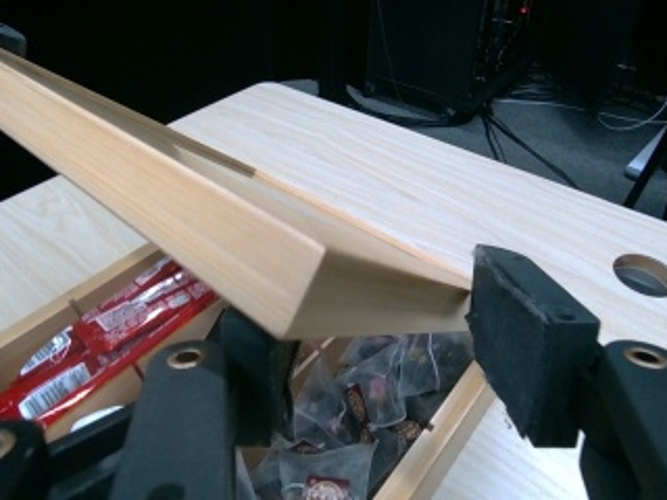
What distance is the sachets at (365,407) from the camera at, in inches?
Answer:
9
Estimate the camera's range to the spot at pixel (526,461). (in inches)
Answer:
10
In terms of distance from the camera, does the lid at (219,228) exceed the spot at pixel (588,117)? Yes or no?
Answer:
no
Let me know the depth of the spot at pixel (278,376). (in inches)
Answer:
3
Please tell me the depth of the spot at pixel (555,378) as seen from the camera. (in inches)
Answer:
3
